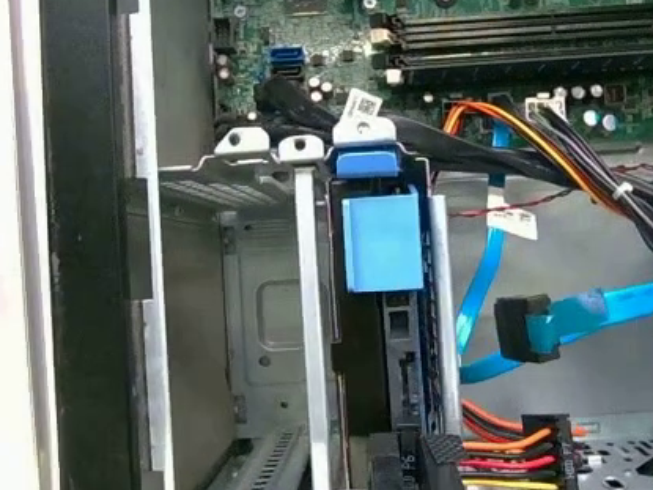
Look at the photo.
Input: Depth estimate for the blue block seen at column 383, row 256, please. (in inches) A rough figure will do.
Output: 7 in
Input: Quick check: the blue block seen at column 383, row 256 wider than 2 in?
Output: Nope
